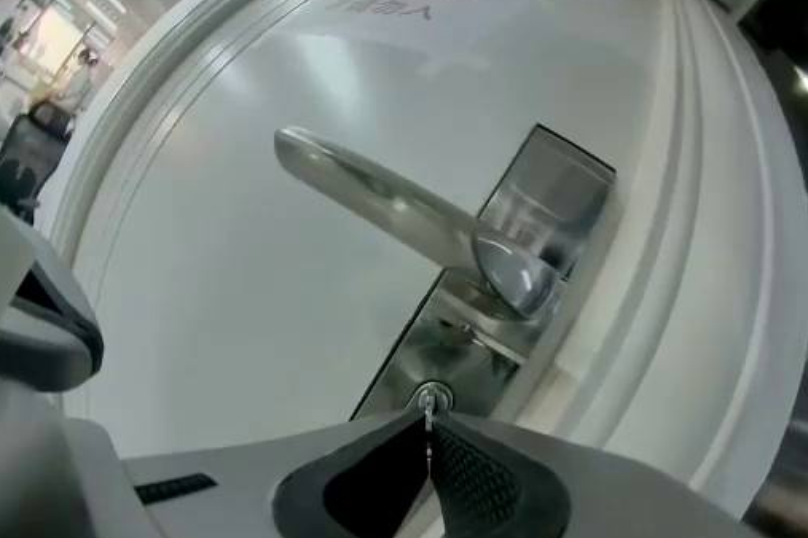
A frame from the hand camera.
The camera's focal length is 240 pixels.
Is the breadth of the silver lever handle smaller than 4.1 centimetres?
Yes
